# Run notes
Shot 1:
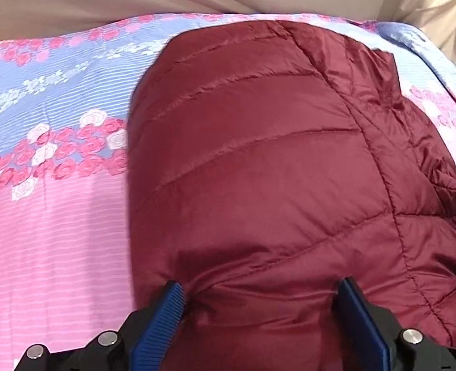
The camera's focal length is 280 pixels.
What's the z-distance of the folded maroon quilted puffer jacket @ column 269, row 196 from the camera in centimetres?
11.1 cm.

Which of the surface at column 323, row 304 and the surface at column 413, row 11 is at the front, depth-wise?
The surface at column 323, row 304.

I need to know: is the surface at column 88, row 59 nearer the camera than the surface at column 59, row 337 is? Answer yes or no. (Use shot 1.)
No.

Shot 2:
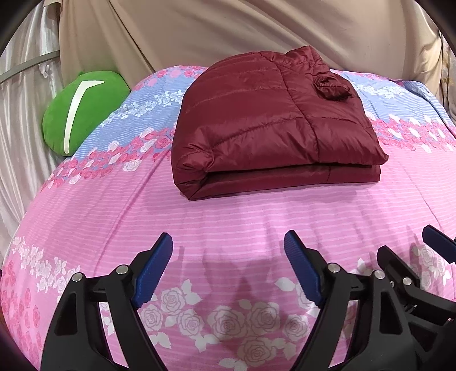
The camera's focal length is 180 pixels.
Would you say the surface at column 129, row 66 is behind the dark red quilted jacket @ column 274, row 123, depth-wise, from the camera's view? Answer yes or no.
Yes.

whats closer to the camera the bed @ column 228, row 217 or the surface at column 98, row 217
The bed @ column 228, row 217.

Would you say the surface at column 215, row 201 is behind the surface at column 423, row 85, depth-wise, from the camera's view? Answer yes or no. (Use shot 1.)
No.

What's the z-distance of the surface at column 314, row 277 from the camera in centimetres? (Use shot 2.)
6.7 cm.

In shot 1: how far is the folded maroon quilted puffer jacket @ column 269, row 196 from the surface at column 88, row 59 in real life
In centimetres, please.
44.0 cm.

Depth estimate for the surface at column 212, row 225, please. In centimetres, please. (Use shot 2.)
15.7 cm.

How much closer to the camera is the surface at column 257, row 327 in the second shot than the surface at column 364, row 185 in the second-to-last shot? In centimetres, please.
2.8 cm.

